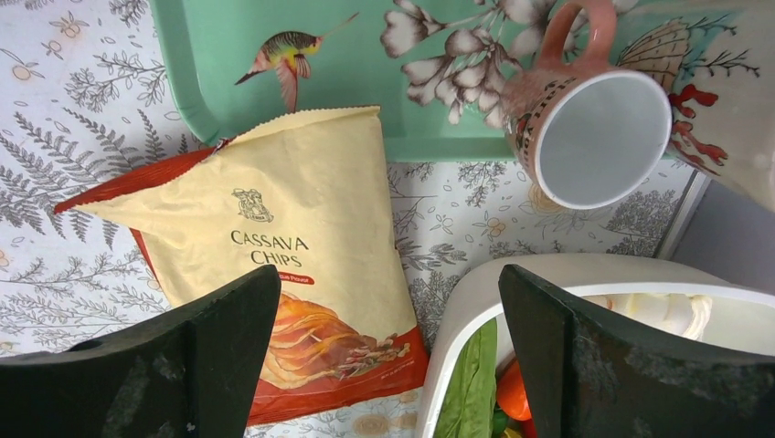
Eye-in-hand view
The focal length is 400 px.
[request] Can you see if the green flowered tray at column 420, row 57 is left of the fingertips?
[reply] nope
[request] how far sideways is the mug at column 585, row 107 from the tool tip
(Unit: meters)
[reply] 0.105 m to the right
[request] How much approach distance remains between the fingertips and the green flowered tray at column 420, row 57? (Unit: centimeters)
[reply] ~15.3 cm
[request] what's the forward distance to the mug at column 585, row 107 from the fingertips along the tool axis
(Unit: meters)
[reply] ~0.102 m
